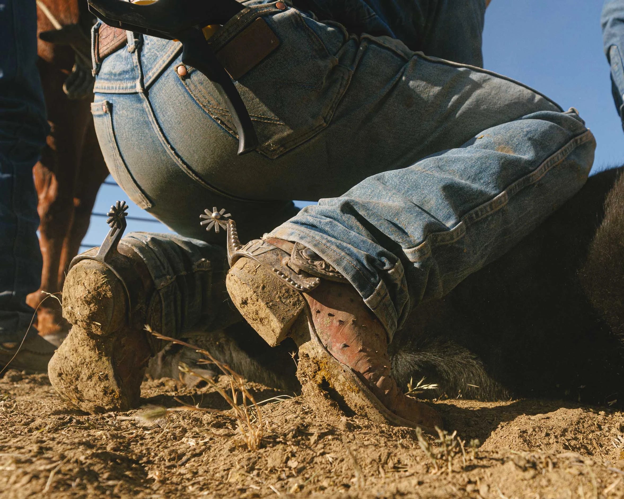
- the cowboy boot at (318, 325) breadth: 10 centimetres.
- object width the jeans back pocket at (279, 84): 16 centimetres.
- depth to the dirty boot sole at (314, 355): 79 centimetres.
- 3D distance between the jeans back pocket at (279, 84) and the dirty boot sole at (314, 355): 32 centimetres.
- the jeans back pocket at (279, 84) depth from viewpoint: 89 centimetres.
